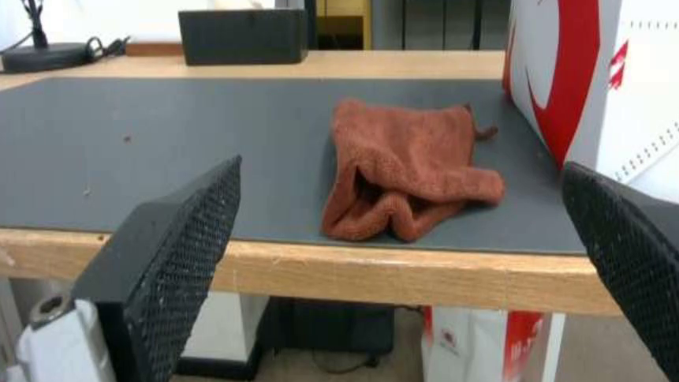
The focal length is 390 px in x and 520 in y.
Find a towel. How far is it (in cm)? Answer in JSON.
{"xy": [405, 171], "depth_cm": 23.7}
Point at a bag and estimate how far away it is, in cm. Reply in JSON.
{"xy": [658, 25], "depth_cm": 23.1}
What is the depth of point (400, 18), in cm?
271.3
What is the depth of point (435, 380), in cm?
106.8
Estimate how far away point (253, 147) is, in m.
0.381
